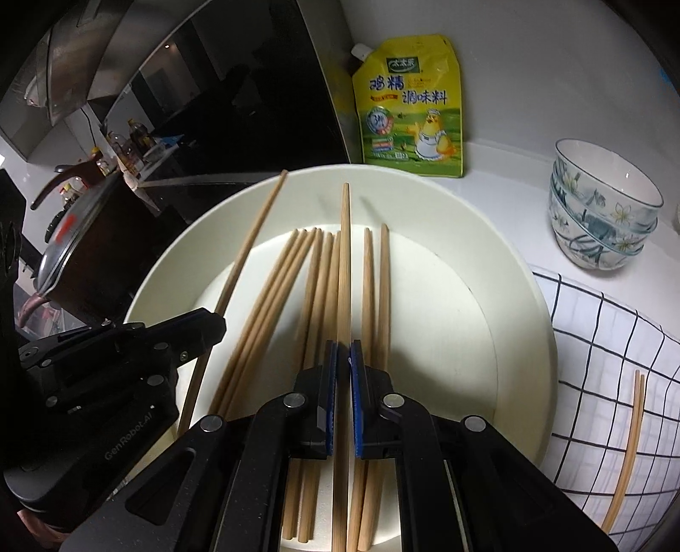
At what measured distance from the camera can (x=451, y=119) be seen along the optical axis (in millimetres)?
222

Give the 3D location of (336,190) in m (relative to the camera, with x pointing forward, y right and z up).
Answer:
(0.204, -0.004, 0.081)

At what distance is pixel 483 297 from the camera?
6.00 inches

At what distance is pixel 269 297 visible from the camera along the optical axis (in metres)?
0.202

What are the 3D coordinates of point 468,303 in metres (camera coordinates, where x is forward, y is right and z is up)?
(0.164, 0.088, -0.009)

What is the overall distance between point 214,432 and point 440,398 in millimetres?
126

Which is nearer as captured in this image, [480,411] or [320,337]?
[480,411]

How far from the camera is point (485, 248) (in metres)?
0.135

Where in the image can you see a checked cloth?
(607, 361)

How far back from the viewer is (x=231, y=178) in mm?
401

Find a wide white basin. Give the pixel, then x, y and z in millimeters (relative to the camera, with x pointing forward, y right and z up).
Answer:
(522, 306), at (110, 93, -9)

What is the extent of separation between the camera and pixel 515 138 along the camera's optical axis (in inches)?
8.36

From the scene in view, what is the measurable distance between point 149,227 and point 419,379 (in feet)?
1.082

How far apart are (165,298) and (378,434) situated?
21.7 cm

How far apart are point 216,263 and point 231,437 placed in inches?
7.83

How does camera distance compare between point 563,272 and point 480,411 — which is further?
point 563,272

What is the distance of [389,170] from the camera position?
17.1 cm

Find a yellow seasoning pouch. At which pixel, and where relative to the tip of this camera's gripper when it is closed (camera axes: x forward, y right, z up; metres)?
[410, 106], offset (0.104, 0.077, 0.243)

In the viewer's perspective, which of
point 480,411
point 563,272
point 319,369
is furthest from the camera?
point 563,272

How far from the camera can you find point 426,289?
0.586 feet
